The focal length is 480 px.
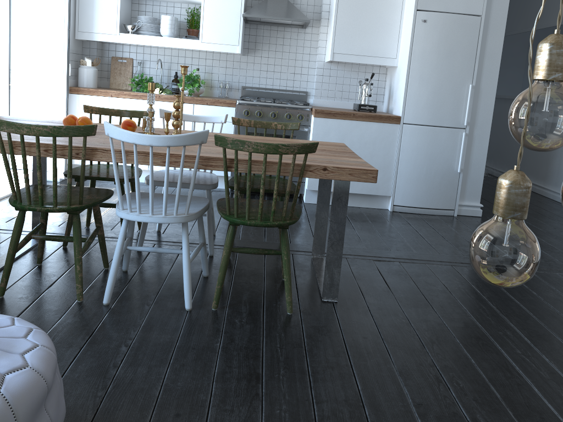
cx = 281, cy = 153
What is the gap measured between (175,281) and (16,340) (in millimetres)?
1325

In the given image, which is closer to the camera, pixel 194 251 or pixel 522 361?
pixel 522 361

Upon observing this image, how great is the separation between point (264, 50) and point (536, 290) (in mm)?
3340

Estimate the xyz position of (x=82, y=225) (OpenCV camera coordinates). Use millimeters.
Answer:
(-1363, 492, 3321)

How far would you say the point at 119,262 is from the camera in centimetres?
223

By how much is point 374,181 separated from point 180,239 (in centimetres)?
152

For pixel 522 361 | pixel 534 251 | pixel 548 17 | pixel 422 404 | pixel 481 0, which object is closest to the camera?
pixel 534 251

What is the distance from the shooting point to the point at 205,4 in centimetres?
460

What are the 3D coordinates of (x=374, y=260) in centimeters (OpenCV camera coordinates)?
(60, 69, 312)

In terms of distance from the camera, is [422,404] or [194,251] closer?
[422,404]

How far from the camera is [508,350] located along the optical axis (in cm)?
212

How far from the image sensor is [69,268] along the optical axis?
2.59 meters

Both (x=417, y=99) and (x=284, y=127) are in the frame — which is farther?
(x=417, y=99)

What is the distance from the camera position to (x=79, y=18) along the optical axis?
4584mm

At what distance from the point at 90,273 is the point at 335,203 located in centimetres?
134

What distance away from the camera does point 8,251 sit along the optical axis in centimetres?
221

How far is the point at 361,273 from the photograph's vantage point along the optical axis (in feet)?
9.44

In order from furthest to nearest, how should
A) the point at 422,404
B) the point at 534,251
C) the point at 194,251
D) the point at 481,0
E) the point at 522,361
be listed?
the point at 481,0 > the point at 194,251 > the point at 522,361 > the point at 422,404 > the point at 534,251

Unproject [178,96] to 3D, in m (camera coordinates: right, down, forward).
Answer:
(-0.58, -0.32, 2.72)

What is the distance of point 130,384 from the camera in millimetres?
1665

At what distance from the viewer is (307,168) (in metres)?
2.20

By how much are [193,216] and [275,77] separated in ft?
10.1

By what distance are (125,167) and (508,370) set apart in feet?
5.93
